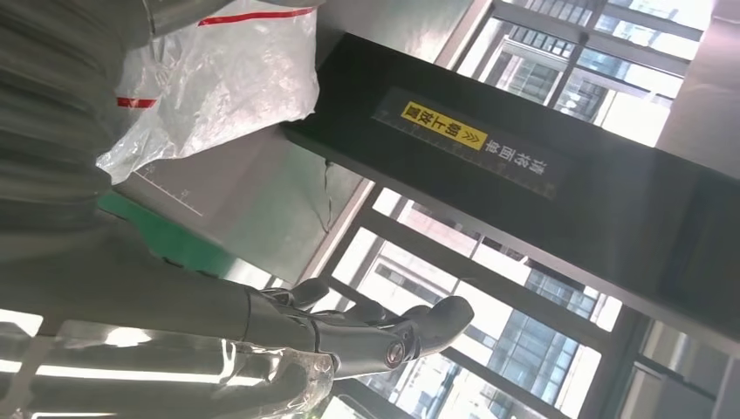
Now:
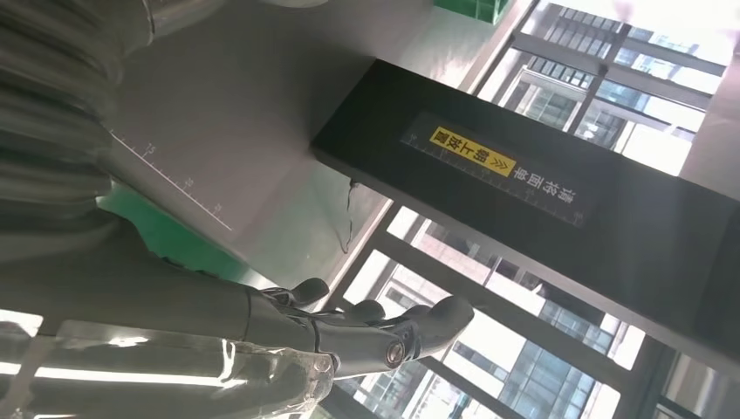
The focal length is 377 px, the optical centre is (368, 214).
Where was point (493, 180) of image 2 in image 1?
[465, 154]
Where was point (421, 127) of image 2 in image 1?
[392, 103]
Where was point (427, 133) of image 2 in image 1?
[398, 109]
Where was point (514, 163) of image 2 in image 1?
[485, 136]
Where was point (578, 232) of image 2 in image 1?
[550, 203]
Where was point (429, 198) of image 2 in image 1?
[405, 177]
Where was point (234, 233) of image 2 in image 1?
[205, 218]
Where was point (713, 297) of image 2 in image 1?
[677, 261]
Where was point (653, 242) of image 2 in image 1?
[621, 210]
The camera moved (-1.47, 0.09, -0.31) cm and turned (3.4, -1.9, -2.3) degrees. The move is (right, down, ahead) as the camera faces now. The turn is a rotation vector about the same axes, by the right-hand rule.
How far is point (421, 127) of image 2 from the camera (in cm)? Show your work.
Match in image 1: (392, 103)
Lens distortion: small
Without the rotation = (392, 103) rotated by (-3.4, 1.9, 2.3) degrees = (408, 128)
Disparity in x = 408 - 421 = -13 px
Pixels from centre = 408 - 368 = 40 px
Depth = (focal length · move right - pixels from centre · move ahead) / disparity = (377 · (-1.47) - 40 · (-0.31)) / (-13) = (-554.19 - (-12.4)) / (-13) = -541.79 / (-13) = 41.7 cm
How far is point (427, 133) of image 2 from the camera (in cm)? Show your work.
Match in image 1: (398, 109)
Lens distortion: small
Without the rotation = (398, 109) rotated by (-3.4, 1.9, 2.3) degrees = (414, 134)
Disparity in x = 414 - 427 = -13 px
Pixels from centre = 414 - 368 = 46 px
Depth = (focal length · move right - pixels from centre · move ahead) / disparity = (377 · (-1.47) - 46 · (-0.31)) / (-13) = (-554.19 - (-14.26)) / (-13) = -539.93 / (-13) = 41.5 cm
